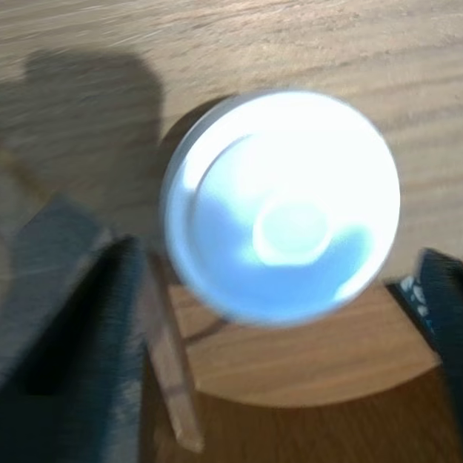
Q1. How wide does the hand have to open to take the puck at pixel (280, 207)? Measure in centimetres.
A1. It measures about 7.4 cm.

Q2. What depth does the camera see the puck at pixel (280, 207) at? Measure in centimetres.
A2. It's 14.5 cm away.

